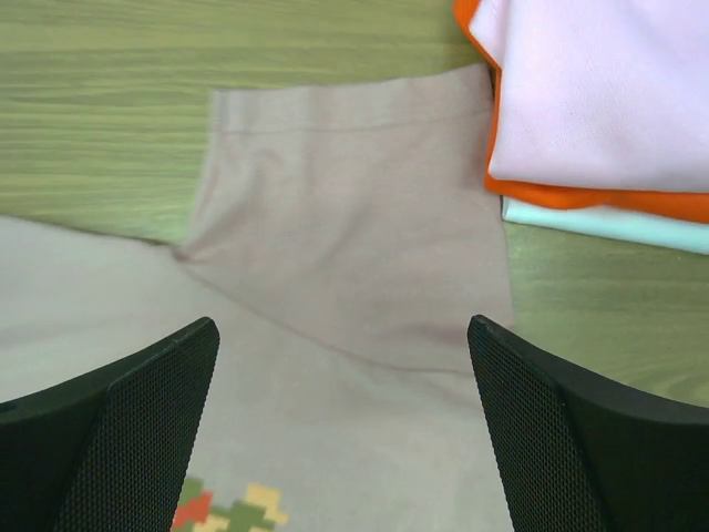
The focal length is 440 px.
From the fingertips, how far forward (along the gripper axis) is the cloth at x=606, y=222?
[A] 133 mm
[B] 84 mm
[B] 84 mm
Side of the cloth at x=606, y=222 with respect to the end effector: left or right?
[A] right
[B] left
[A] right
